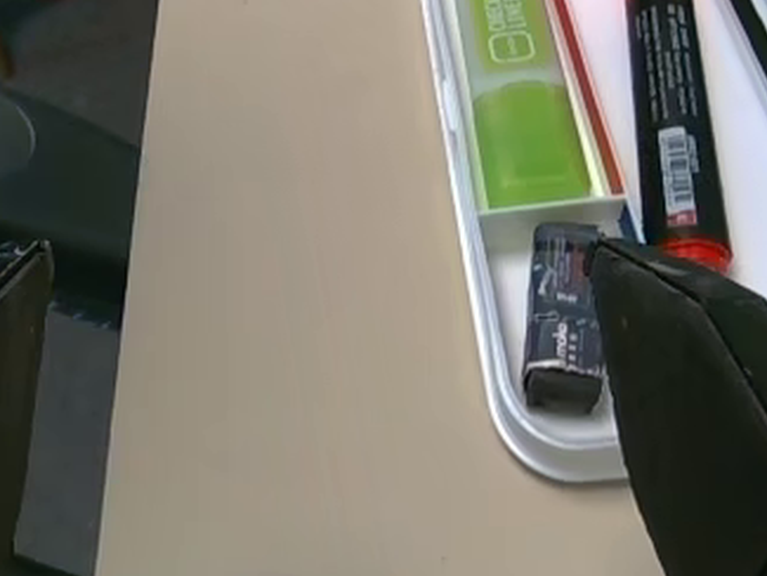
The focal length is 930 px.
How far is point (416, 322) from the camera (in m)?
0.220
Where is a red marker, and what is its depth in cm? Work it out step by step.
Position in the image: (683, 220)
Opposite edges: (635, 103), (705, 94)
Size in the image = √((705 − 635)² + (103 − 94)²) = 71 px
Real size ≈ 1.6 cm
Distance from the camera = focal length × real size ÷ size in the image = 930 × 1.6 ÷ 71 = 21.0 cm
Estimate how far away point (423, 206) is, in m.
0.240
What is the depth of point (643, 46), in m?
0.245
